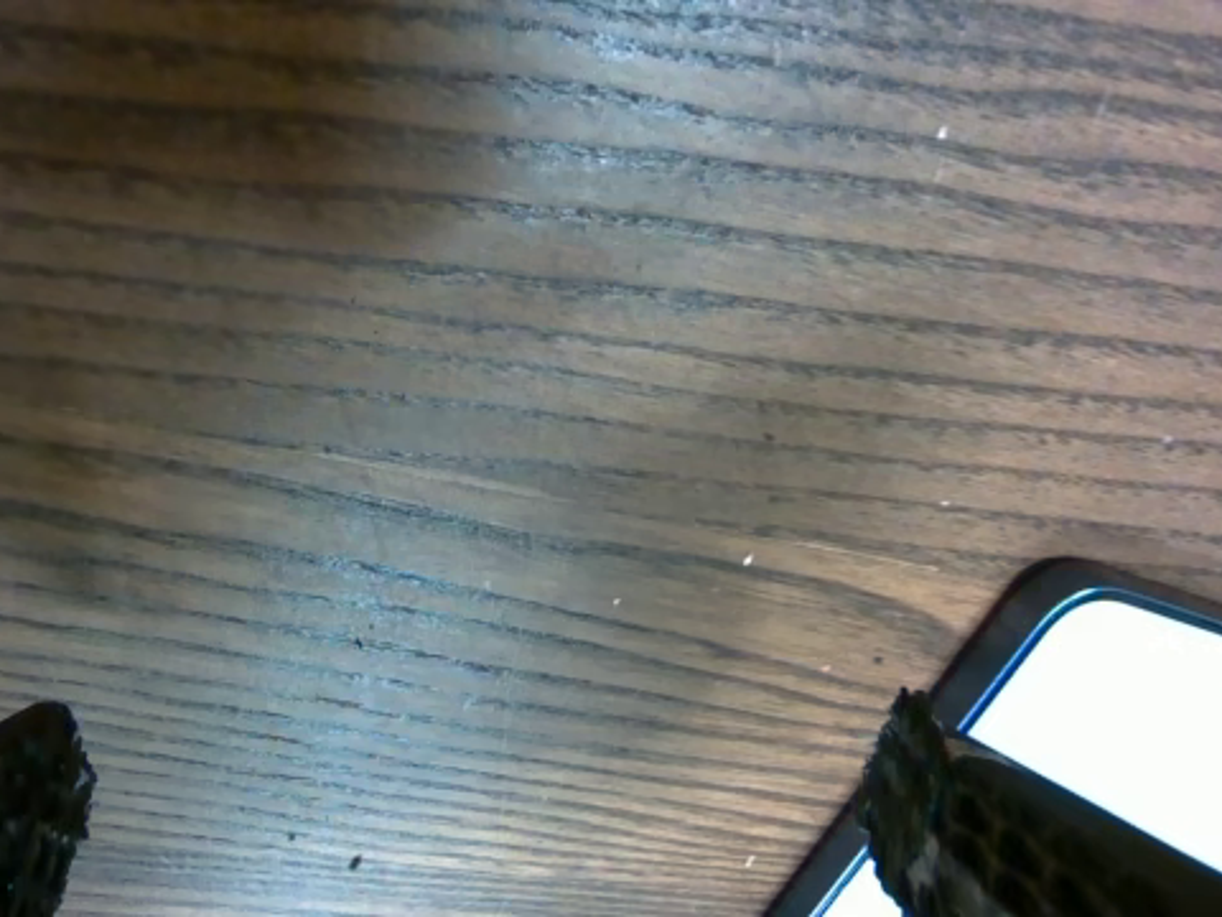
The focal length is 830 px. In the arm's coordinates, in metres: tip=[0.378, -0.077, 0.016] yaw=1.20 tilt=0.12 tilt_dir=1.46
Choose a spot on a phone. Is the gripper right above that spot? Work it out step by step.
Phone: pixel (1121, 683)
Where the gripper would land: (467, 631)
Gap right in the picture ≈ 0.099 m
Gap up in the picture ≈ -0.012 m
Picture right, in the arm's axes = (cos(yaw), sin(yaw)) = (cos(1.20), sin(1.20)) = (0.362, 0.932)
Picture up, in the arm's axes = (-sin(yaw), cos(yaw)) = (-0.932, 0.362)
Move = gap right × picture right + gap up × picture up = 0.099 × (0.362, 0.932) + (-0.012) × (-0.932, 0.362) = (0.047, 0.088) m
Goal = tip + move = (0.378, -0.077) + (0.047, 0.088) = (0.425, 0.011) m
Length of the move = √(0.047² + 0.088²) = 0.100 m
Lined up (within 0.02 m)? 0.100 ≥ 0.02, so no
